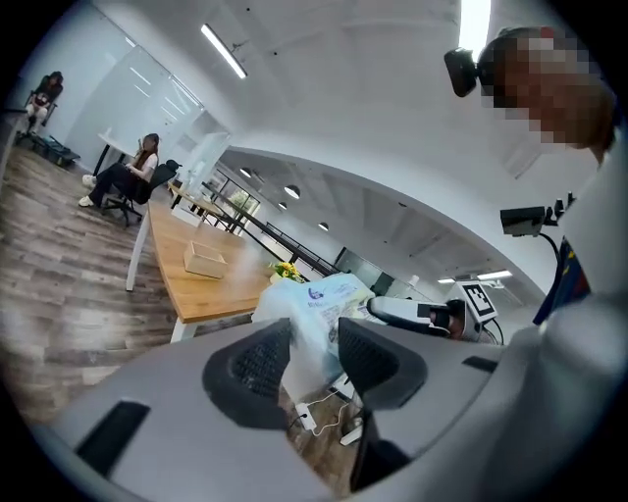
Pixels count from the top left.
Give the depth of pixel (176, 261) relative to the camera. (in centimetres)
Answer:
About 45.2 cm from the camera.
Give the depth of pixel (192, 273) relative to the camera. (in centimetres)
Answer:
About 46.9 cm from the camera.
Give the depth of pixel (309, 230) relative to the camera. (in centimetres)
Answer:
About 731.1 cm from the camera.
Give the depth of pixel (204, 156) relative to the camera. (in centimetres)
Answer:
About 278.6 cm from the camera.
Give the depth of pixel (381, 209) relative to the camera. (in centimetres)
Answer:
About 453.2 cm from the camera.
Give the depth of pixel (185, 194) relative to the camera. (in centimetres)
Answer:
About 153.9 cm from the camera.
